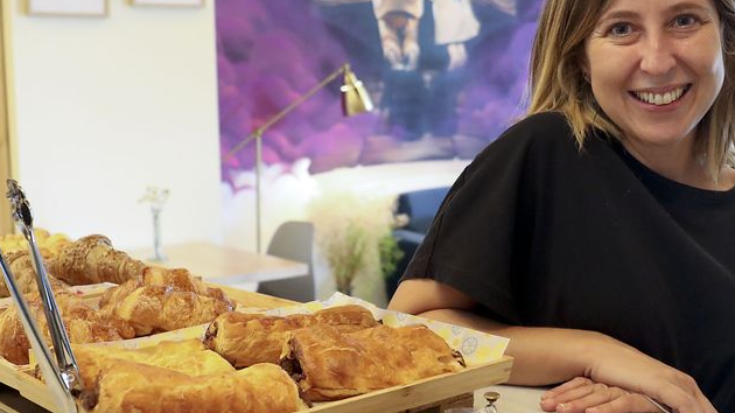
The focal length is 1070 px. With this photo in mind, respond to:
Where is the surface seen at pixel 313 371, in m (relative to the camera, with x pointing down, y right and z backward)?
(0.17, -0.06, -1.10)

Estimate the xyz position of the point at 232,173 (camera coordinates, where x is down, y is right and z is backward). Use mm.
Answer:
(-164, -664, -5288)

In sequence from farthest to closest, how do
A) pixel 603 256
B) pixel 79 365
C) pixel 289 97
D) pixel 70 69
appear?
pixel 289 97, pixel 70 69, pixel 603 256, pixel 79 365

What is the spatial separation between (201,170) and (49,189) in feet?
2.23

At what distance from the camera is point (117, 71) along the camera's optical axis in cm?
446

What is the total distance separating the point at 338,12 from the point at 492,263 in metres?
4.24

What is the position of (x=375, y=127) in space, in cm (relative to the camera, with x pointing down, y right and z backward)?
(-43, 4, -580)

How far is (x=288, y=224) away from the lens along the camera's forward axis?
462cm

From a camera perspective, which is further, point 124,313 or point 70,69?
point 70,69

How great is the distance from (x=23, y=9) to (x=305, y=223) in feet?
4.63

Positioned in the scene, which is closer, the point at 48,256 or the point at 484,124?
the point at 48,256

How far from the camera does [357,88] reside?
491cm

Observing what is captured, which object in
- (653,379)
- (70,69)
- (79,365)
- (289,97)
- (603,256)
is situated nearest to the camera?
(79,365)

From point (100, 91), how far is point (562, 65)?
10.1 feet

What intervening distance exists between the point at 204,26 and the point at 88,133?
709mm

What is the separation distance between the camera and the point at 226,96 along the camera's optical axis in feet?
17.1

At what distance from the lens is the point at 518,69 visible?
636 centimetres

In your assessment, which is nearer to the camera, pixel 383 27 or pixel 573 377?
pixel 573 377

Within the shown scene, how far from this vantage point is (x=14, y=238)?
2.17 meters

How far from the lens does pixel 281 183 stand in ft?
17.9

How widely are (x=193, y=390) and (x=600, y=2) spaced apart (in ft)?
3.02

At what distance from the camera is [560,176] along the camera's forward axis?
1.63 m

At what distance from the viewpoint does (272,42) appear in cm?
535
